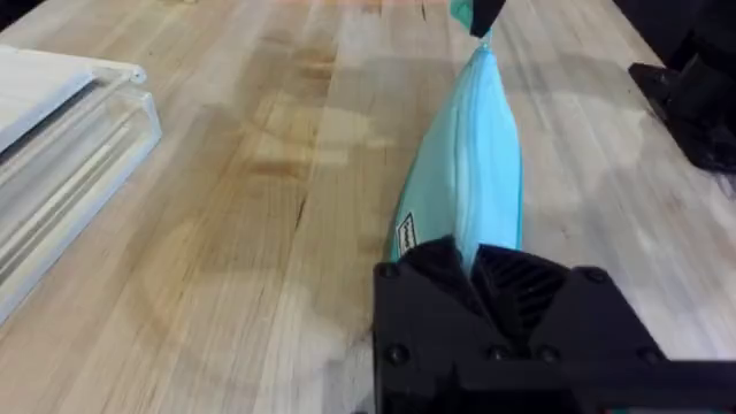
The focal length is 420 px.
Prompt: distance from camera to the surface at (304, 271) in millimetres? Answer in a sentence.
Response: That's 278 millimetres.

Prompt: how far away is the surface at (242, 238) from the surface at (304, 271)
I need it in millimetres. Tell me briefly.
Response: Approximately 50 millimetres.

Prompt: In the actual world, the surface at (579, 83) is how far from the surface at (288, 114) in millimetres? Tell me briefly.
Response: roughly 331 millimetres

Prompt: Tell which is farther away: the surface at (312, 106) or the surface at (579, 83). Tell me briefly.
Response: The surface at (579, 83), by depth.

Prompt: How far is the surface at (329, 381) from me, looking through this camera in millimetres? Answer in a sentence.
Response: I'd say 235 millimetres.

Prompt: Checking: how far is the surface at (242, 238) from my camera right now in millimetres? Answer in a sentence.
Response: The depth is 289 millimetres.

